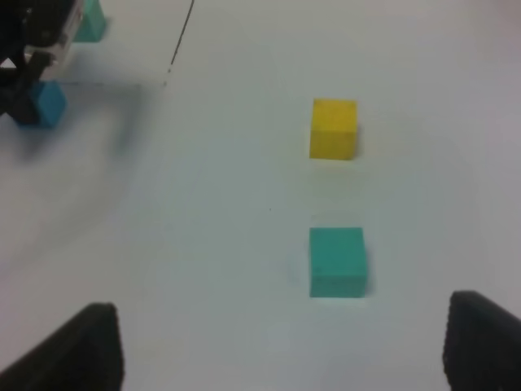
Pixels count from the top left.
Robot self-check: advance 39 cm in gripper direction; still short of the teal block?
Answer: No.
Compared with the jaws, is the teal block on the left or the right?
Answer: Right.
